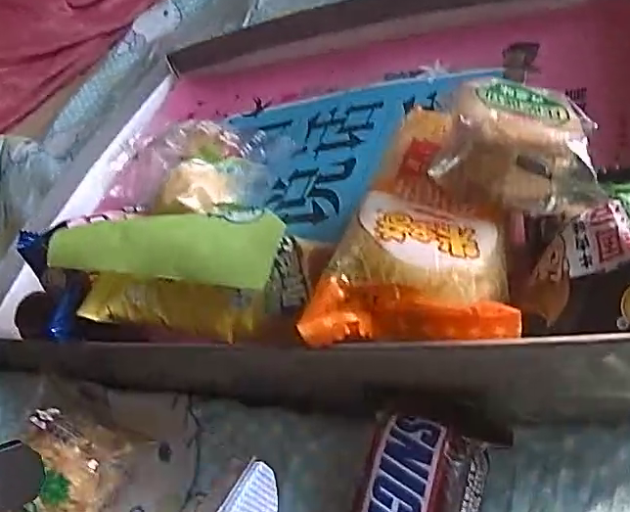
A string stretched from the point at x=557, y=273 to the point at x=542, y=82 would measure 131 mm.
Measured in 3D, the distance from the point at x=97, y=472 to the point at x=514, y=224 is 152 mm.
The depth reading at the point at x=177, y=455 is 188 mm.
